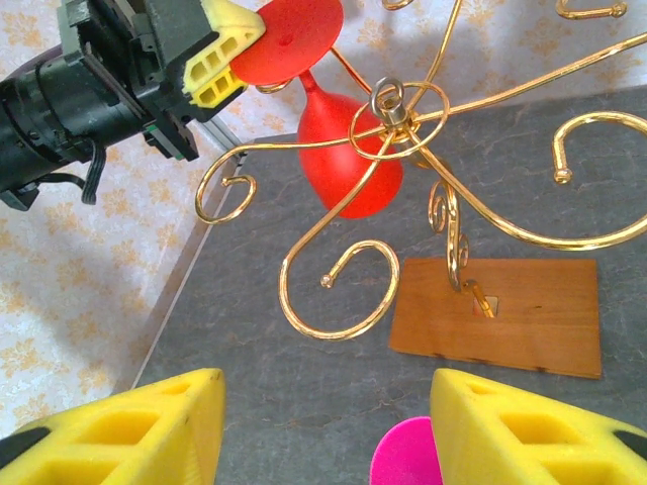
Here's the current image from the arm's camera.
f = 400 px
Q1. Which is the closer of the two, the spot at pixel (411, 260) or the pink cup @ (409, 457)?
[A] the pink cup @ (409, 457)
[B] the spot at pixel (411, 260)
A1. A

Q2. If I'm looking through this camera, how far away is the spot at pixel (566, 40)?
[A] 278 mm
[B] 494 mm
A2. B

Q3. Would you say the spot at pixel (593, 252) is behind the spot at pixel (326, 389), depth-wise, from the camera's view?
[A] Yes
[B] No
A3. B

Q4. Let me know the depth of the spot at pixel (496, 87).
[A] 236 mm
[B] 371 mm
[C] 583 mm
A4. C

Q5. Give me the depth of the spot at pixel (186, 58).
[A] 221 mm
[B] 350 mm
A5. A

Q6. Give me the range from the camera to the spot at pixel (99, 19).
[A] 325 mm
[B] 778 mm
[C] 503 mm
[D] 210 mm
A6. D

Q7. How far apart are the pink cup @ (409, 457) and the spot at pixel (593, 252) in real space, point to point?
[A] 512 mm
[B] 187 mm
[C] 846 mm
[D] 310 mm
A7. D

